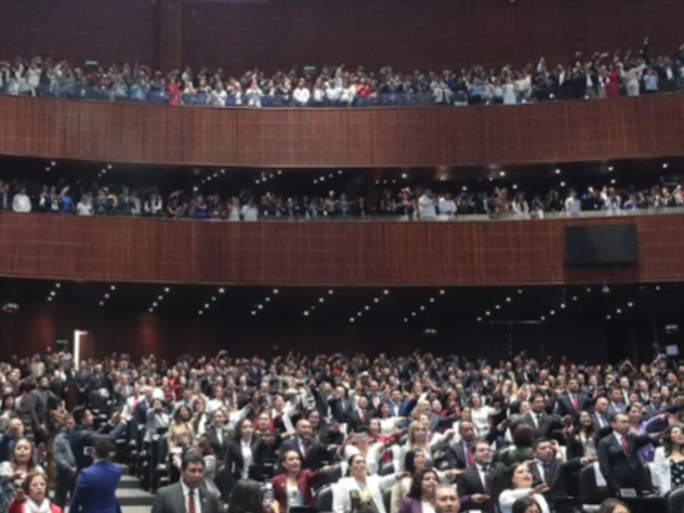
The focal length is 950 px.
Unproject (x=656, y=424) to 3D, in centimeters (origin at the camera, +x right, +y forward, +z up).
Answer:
(320, 1109, -181)

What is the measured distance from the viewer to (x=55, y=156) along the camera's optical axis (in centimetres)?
1860

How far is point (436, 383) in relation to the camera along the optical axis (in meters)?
16.1

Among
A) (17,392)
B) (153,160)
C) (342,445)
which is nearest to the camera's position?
(342,445)

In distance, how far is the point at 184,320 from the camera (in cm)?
2232

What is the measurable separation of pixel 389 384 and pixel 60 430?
7037mm

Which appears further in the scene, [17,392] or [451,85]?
[451,85]

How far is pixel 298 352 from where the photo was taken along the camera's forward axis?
2309cm

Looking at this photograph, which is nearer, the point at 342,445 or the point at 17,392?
the point at 342,445

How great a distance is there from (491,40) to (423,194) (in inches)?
209

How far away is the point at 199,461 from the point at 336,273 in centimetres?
1427

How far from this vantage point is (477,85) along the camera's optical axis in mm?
21516

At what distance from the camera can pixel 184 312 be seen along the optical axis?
22193 millimetres

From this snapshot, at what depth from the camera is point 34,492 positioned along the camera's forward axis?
542 cm

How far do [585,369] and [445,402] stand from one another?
17.5 ft

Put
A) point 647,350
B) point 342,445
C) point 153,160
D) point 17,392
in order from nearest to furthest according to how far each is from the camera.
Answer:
point 342,445, point 17,392, point 153,160, point 647,350

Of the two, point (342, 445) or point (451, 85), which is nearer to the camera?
point (342, 445)

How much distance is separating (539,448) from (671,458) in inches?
47.7

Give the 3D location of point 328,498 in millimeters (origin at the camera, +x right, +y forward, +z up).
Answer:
(-127, 6914, -1747)

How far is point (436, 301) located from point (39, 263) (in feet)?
28.9

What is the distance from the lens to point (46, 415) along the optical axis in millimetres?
10589

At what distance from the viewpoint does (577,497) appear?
8.81 metres

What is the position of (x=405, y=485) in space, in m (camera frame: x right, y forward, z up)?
(0.39, 6.74, -1.58)
